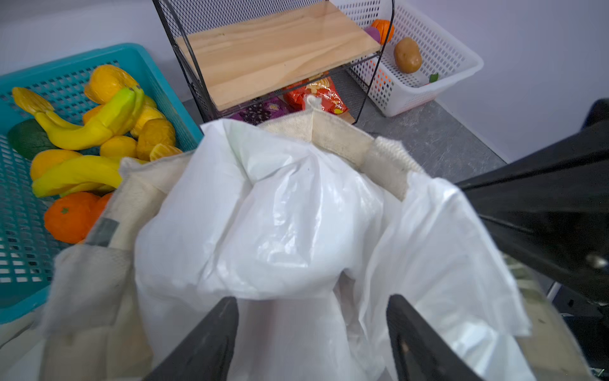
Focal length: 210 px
From the wrist camera, does the red snack bag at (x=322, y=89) show up left or right of the gripper?

right

How far does the arm still need to advance before the fingertips are even with the red snack bag in m? Round it. Leave out the unit.

0.44

Up or down from the gripper's aim in the wrist cam: how far to the red snack bag in m? Round it.

up 0.06

